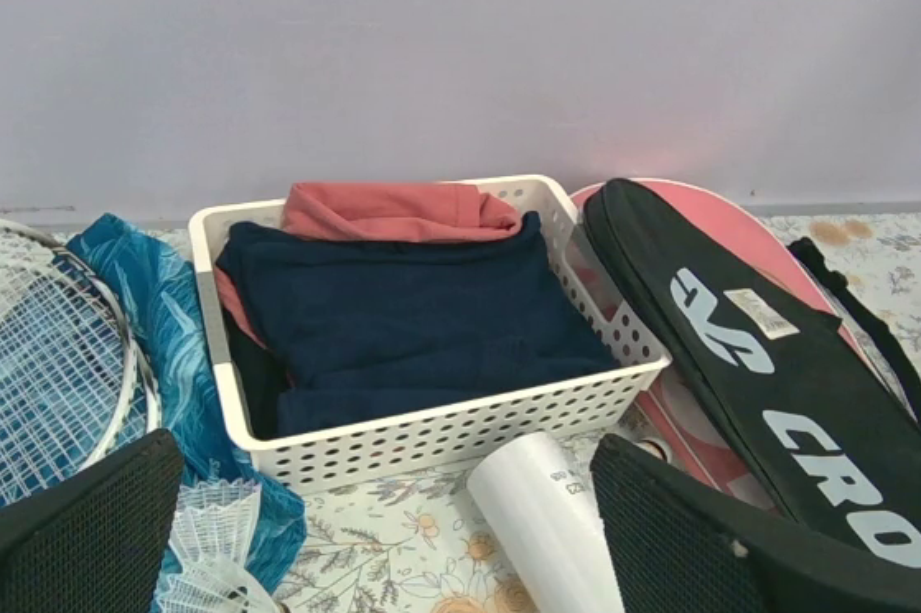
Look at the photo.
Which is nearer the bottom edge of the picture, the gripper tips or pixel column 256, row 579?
Pixel column 256, row 579.
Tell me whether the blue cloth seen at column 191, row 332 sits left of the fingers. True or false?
True.
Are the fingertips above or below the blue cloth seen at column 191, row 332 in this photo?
Below.
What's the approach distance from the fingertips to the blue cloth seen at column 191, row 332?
0.209 meters.
